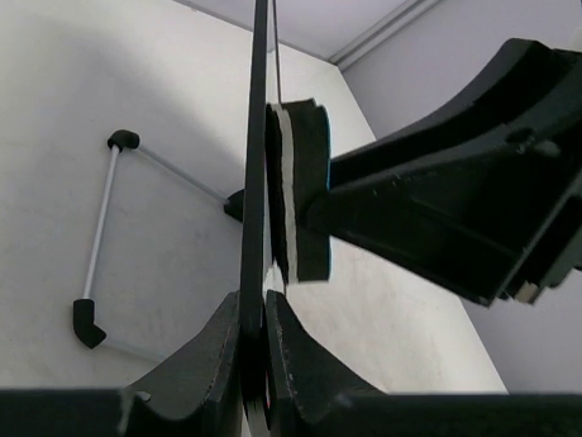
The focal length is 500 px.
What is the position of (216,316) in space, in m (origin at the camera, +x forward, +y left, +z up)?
(0.119, 0.018, -0.024)

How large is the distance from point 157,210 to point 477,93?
0.691 ft

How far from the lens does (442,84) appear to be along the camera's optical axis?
0.850m

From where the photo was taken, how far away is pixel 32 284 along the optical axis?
0.235 m

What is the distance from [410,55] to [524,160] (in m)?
0.749

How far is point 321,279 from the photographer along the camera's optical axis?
198 mm

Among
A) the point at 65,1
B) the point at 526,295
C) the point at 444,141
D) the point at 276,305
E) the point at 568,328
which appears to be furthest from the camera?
the point at 568,328

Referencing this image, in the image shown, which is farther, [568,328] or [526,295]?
[568,328]

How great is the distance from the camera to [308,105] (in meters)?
0.183

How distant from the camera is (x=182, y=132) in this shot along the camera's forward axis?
1.328ft

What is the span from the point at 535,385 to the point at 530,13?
58.6 centimetres

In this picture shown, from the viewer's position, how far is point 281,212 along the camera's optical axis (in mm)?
192

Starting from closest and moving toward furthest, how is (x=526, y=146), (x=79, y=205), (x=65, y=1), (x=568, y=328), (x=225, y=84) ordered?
(x=526, y=146), (x=79, y=205), (x=65, y=1), (x=225, y=84), (x=568, y=328)

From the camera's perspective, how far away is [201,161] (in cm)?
40.7

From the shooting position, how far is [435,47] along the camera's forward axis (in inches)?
33.70

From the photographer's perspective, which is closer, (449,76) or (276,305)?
(276,305)

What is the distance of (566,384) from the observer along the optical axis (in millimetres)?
799

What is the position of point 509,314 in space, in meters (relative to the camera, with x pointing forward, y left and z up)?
(0.827, -0.358, -0.159)

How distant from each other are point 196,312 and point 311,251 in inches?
5.84

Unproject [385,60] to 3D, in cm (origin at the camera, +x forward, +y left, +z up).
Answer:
(89.8, -16.4, 27.7)

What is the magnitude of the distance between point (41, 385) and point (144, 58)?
0.939 feet

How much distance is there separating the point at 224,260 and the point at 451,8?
0.682 meters

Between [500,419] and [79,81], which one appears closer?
[500,419]
